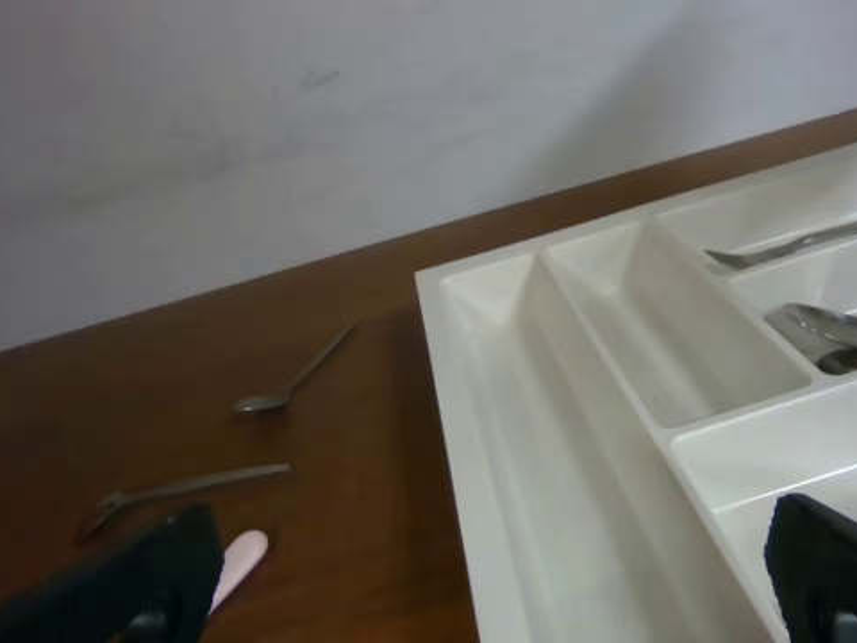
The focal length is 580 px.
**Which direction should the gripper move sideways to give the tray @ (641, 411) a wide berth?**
left

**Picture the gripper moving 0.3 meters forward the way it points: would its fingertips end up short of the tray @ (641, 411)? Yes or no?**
no

